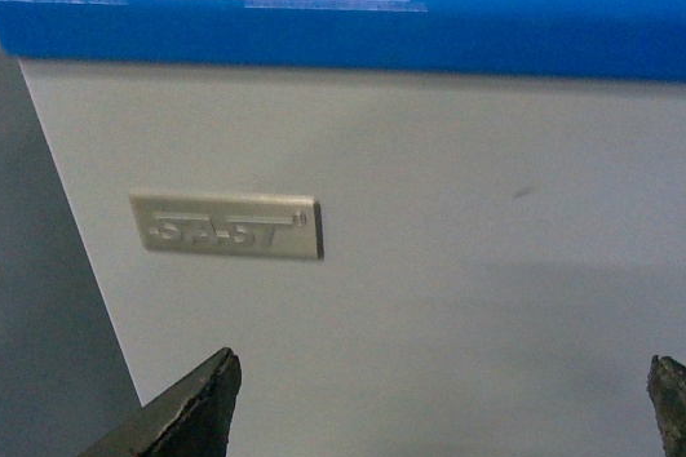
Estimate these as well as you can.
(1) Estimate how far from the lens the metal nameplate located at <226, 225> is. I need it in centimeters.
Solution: It's roughly 21.5 cm from the lens.
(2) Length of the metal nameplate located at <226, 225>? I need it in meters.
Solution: About 0.082 m, I think.
